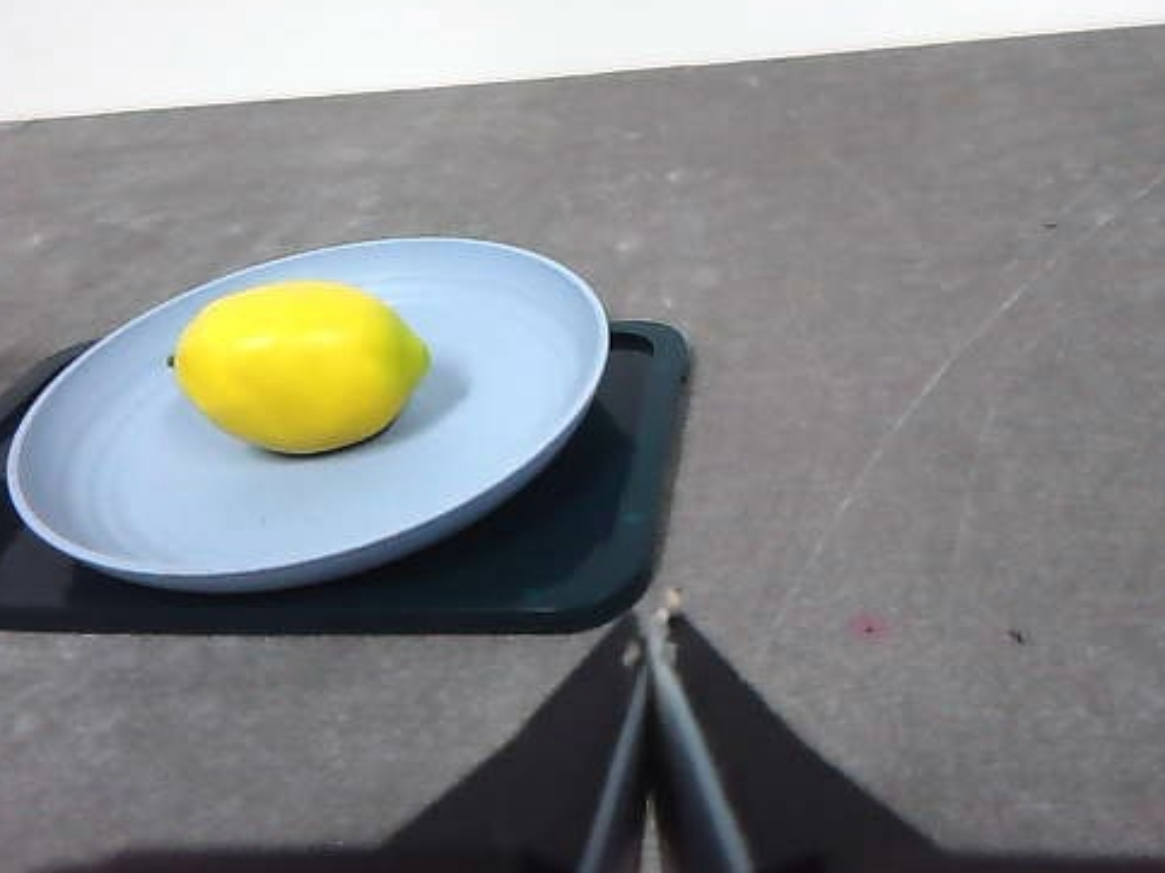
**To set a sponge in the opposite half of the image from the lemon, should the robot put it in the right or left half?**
Right.

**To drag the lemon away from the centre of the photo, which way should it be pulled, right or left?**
Left.

